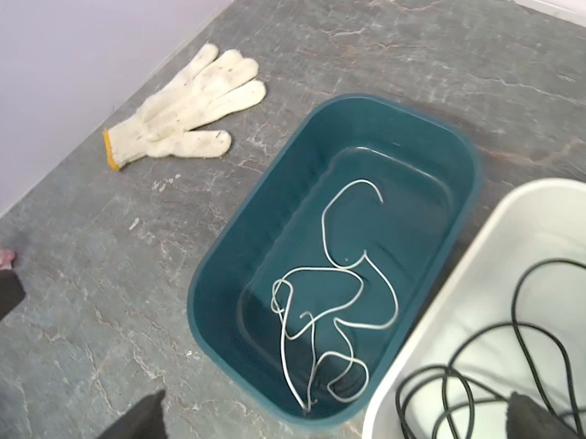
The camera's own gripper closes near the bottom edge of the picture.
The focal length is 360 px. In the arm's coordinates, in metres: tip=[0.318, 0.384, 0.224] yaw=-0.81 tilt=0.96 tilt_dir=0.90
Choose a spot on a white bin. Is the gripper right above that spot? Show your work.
White bin: at (558, 217)
Spot straight below the gripper: (378, 411)
Gap right in the image ≈ 0.145 m
Gap up in the image ≈ 0.124 m
Image right, in the arm's axes = (cos(yaw), sin(yaw)) = (cos(-0.81), sin(-0.81)) = (0.689, -0.724)
Image up, in the arm's axes = (-sin(yaw), cos(yaw)) = (0.724, 0.689)
Move = gap right * image right + gap up * image up = 0.145 * (0.689, -0.724) + 0.124 * (0.724, 0.689) = (0.190, -0.020) m
New position = tip + move = (0.318, 0.384) + (0.190, -0.020) = (0.508, 0.364) m
Distance to move = sqrt(0.190^2 + (-0.020)^2) = 0.191 m
Lined up (within 0.02 m)? 0.191 >= 0.02, so no
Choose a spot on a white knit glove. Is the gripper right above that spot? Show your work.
White knit glove: at (213, 89)
Spot straight below the gripper: (378, 411)
Gap right in the image ≈ -0.194 m
Gap up in the image ≈ 0.345 m
Image right, in the arm's axes = (cos(yaw), sin(yaw)) = (cos(-0.81), sin(-0.81)) = (0.689, -0.724)
Image up, in the arm's axes = (-sin(yaw), cos(yaw)) = (0.724, 0.689)
Move = gap right * image right + gap up * image up = -0.194 * (0.689, -0.724) + 0.345 * (0.724, 0.689) = (0.116, 0.378) m
New position = tip + move = (0.318, 0.384) + (0.116, 0.378) = (0.434, 0.762) m
Distance to move = sqrt(0.116^2 + 0.378^2) = 0.395 m
Lined up (within 0.02 m)? 0.395 >= 0.02, so no
